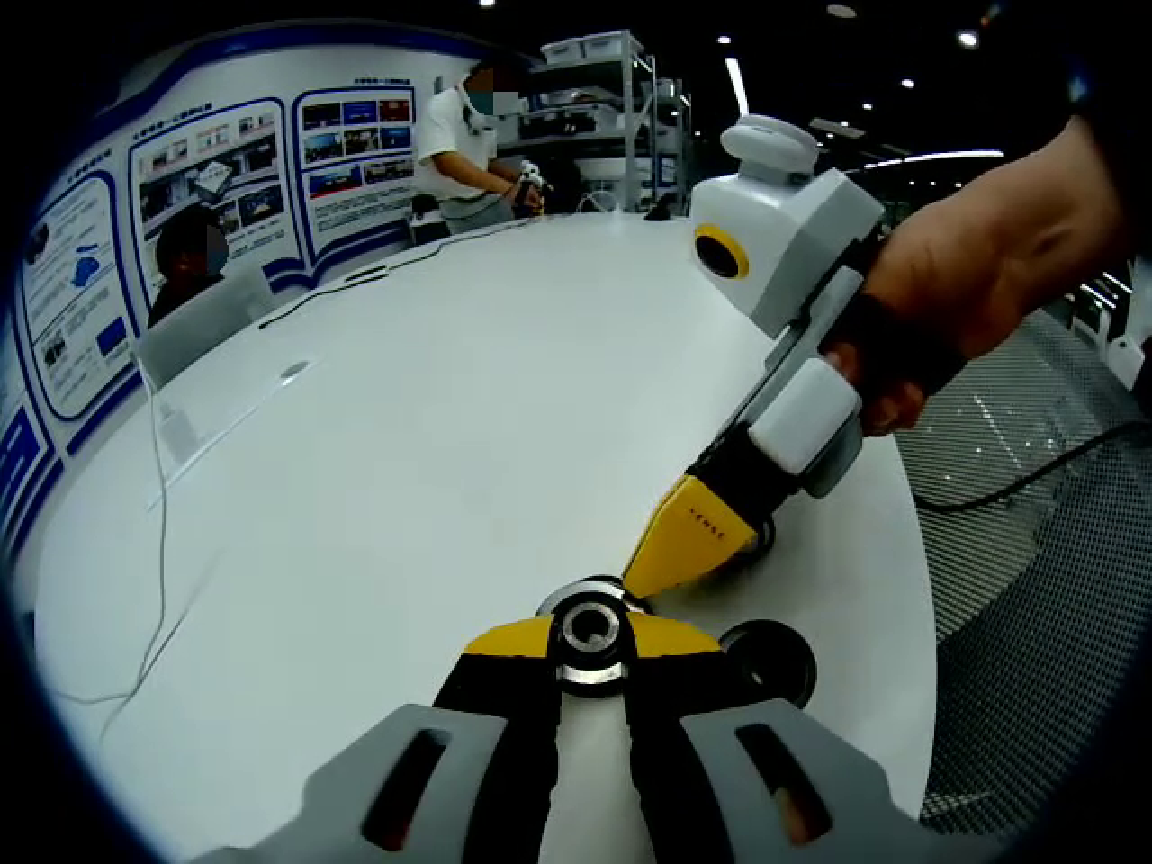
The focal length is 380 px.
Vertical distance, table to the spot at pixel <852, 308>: 11.8 cm.
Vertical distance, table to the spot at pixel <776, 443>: 8.3 cm.
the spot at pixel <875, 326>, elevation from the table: 11.4 cm.
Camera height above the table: 14.8 cm.
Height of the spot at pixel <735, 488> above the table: 6.6 cm.
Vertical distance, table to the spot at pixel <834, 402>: 9.6 cm.
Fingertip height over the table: 2.9 cm.
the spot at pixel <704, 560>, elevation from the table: 4.6 cm.
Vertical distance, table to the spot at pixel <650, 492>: 0.0 cm.
